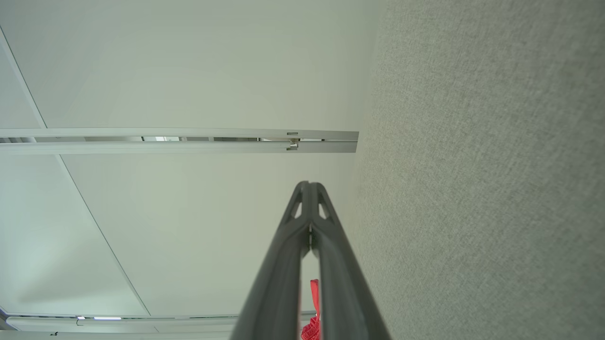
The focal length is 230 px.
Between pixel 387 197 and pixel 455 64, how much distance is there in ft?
0.528

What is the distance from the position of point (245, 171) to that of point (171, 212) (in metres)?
0.292

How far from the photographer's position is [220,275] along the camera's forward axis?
0.962m

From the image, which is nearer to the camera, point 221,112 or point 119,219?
point 221,112

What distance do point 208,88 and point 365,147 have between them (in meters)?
0.461

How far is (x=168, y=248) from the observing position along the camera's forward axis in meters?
0.843

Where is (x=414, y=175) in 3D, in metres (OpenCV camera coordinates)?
(0.108, 0.007, 0.225)

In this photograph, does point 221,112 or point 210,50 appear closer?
point 210,50

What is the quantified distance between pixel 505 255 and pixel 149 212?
34.83 inches

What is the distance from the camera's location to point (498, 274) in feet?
0.450

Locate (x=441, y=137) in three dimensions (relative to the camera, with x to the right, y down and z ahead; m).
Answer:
(0.112, -0.024, 0.187)

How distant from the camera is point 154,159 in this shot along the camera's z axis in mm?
682

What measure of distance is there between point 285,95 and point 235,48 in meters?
0.170

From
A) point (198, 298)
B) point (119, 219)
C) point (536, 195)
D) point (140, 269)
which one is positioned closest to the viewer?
point (536, 195)

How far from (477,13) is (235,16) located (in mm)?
544

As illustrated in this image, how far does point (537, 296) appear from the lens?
4.52 inches

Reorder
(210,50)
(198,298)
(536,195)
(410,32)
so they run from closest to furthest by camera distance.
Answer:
(536,195) → (410,32) → (210,50) → (198,298)

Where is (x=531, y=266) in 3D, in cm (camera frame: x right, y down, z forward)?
(12.1, 5.3, 11.8)

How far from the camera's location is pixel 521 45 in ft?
0.398

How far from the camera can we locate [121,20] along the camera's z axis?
52.2cm

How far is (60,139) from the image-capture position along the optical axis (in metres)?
0.623

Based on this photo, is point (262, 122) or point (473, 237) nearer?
point (473, 237)

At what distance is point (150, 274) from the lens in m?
0.896
